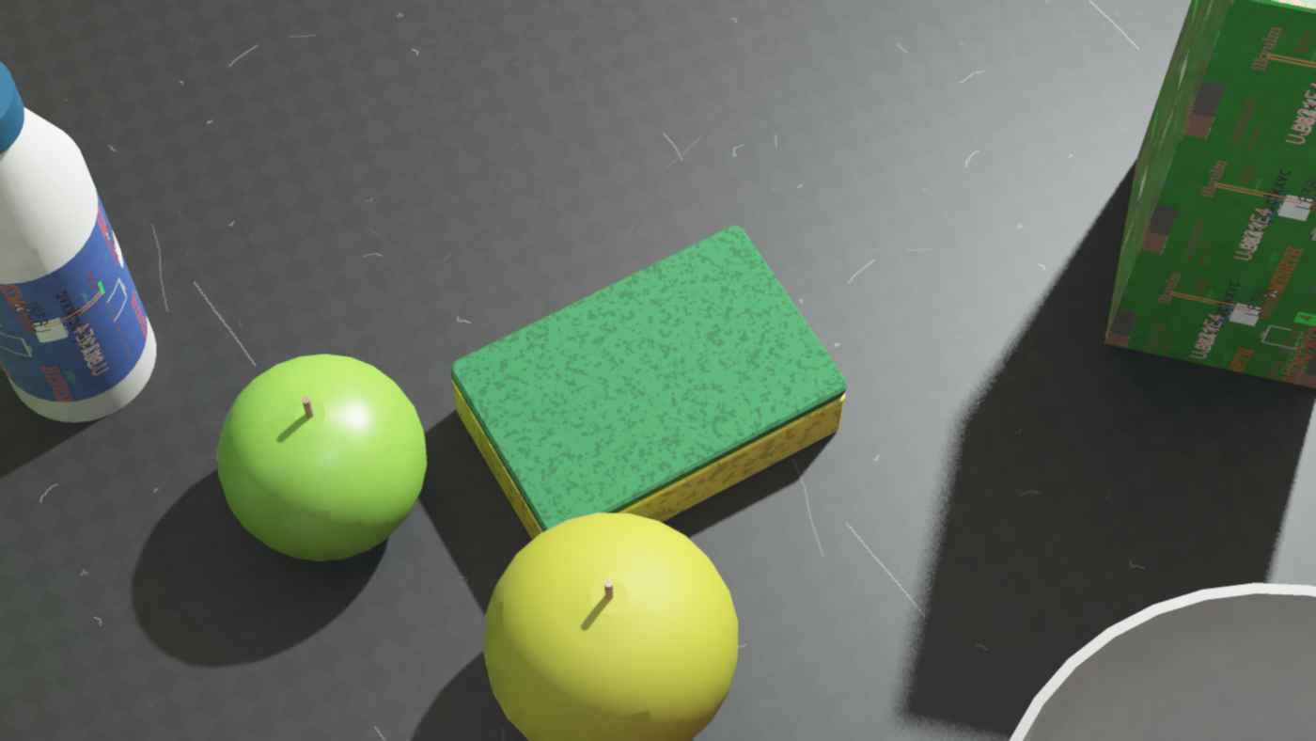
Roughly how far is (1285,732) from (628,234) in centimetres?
27.6

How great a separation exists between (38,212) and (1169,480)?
37.0 centimetres

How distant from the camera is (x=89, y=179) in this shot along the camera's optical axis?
0.69m

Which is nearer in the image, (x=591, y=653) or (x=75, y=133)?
(x=591, y=653)

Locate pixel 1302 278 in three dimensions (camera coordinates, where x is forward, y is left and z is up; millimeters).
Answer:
(714, -202, 29)

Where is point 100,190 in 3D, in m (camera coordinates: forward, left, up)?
(0.805, 0.197, 0.064)

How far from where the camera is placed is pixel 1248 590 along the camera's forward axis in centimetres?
65.4

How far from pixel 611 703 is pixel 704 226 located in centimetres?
20.8

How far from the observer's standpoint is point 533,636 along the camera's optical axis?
2.161ft

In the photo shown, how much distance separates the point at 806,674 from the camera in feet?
2.37

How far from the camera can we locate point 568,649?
65.4 centimetres

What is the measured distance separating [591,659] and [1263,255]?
24.5 centimetres

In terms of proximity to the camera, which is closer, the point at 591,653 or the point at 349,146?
the point at 591,653

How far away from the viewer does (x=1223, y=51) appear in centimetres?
62.6

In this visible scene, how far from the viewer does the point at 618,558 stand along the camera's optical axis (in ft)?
2.18

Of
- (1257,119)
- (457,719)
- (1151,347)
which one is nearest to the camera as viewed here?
(1257,119)

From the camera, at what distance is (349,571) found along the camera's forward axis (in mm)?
738
